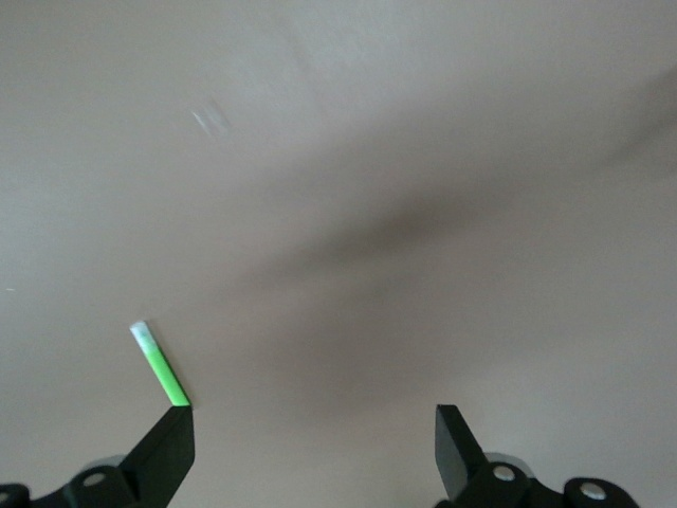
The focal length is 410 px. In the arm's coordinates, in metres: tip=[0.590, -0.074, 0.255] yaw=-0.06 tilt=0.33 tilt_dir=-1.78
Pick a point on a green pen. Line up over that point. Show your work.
Green pen: pixel (159, 365)
Spot straight below the gripper: (343, 215)
Gap right in the image ≈ -0.217 m
Gap up in the image ≈ -0.175 m
Image right, in the arm's axes = (cos(yaw), sin(yaw)) = (cos(-0.06), sin(-0.06)) = (0.998, -0.060)
Image up, in the arm's axes = (-sin(yaw), cos(yaw)) = (0.060, 0.998)
Move = gap right × image right + gap up × image up = -0.217 × (0.998, -0.060) + (-0.175) × (0.060, 0.998) = (-0.227, -0.162) m
Target = tip + move = (0.590, -0.074) + (-0.227, -0.162) = (0.363, -0.236) m
Distance to move = √((-0.227)² + (-0.162)²) = 0.279 m
Lined up before moving (within 0.02 m)? 0.279 ≥ 0.02, so no
